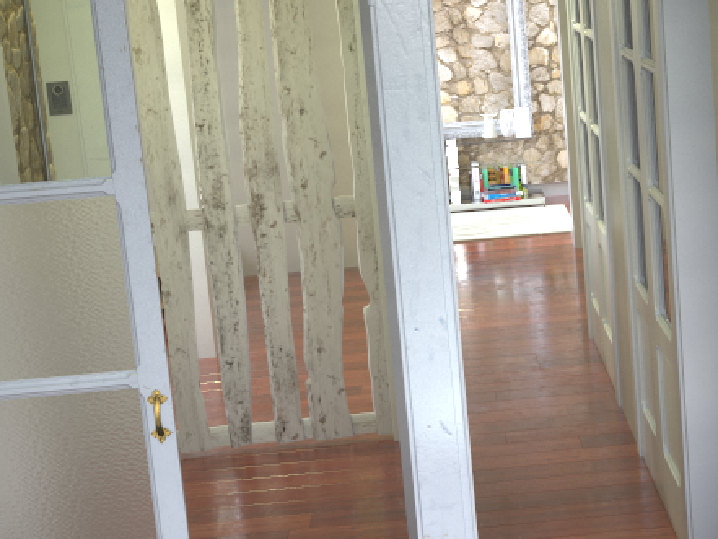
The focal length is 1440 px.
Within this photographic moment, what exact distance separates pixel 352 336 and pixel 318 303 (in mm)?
1842

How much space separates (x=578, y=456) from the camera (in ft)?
18.9

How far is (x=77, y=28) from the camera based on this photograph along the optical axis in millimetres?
3097

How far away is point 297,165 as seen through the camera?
6.01 m

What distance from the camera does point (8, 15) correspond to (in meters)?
3.10

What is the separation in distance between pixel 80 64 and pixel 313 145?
2911mm

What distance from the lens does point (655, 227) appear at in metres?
4.88

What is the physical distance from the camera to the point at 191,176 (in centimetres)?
762

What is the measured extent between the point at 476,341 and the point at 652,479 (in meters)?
2.26

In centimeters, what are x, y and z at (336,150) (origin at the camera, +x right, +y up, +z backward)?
(-15, 78, -954)

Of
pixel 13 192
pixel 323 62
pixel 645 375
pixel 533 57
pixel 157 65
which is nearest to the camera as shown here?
pixel 13 192

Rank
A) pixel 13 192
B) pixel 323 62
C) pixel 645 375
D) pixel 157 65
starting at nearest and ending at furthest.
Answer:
pixel 13 192
pixel 645 375
pixel 157 65
pixel 323 62

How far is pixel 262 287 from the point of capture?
6135 mm

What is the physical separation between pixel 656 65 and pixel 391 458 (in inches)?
91.0

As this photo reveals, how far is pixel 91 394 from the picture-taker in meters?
3.27

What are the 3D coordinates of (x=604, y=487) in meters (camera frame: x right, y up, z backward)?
(0.93, -0.82, -5.42)

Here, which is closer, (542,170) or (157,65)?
(157,65)

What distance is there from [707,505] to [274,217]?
7.67 feet

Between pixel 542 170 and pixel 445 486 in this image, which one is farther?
pixel 542 170

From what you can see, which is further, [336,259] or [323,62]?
[323,62]

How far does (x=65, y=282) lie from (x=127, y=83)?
1.51ft

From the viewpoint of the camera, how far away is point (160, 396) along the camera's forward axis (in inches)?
128

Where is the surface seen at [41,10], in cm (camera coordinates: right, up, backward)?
(-66, 54, -309)
